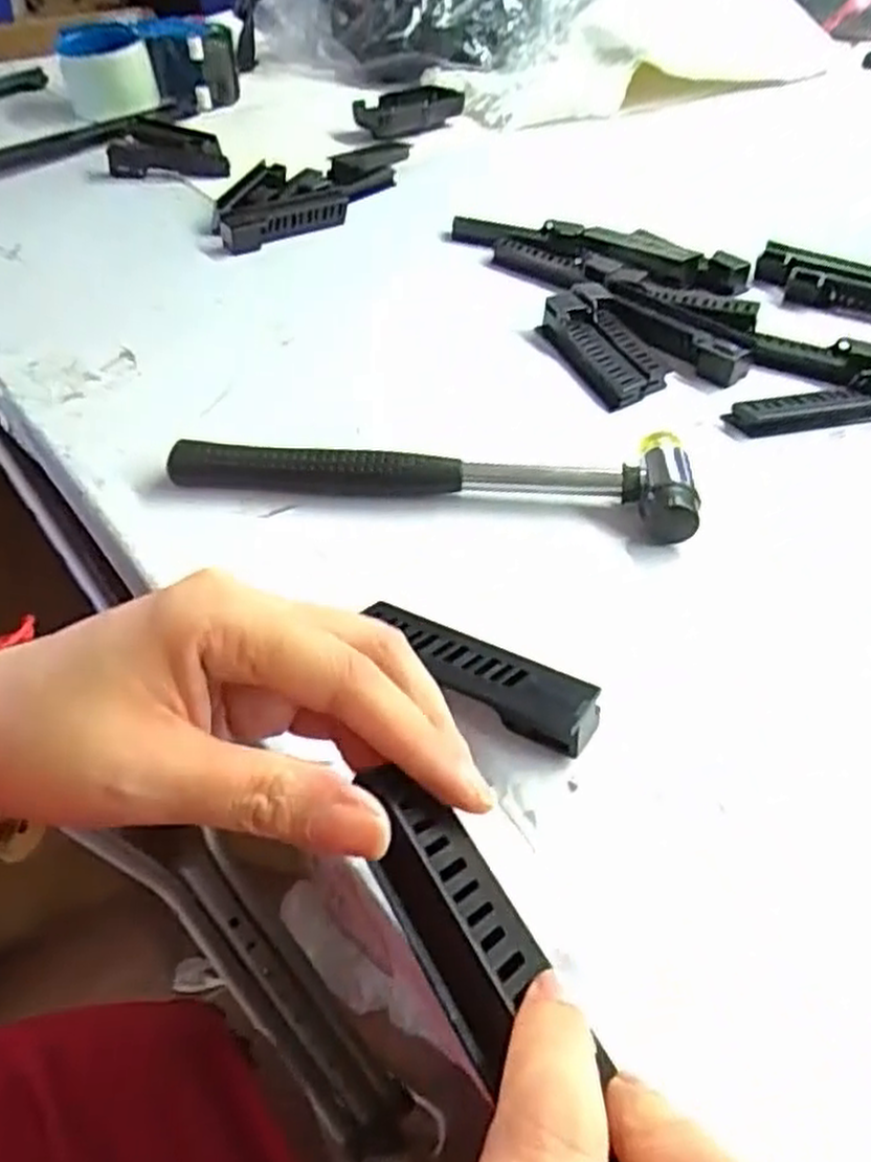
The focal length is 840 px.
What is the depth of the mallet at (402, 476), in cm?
38.3
